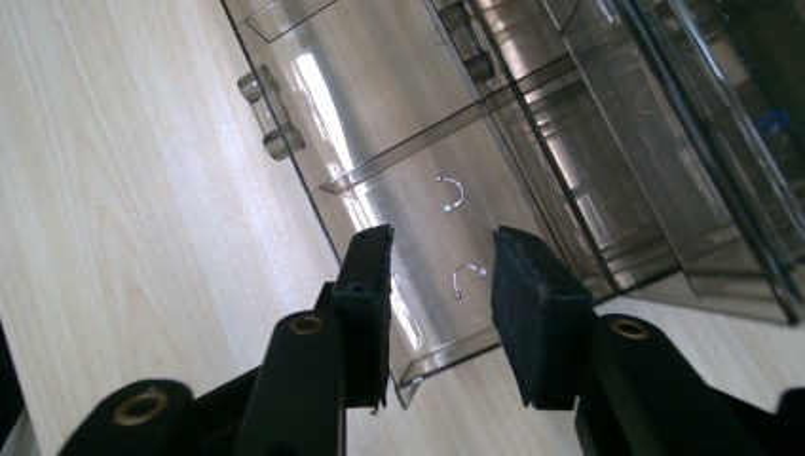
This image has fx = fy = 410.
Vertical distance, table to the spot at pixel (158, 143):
0.0 cm
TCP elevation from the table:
7.5 cm
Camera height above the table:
18.8 cm
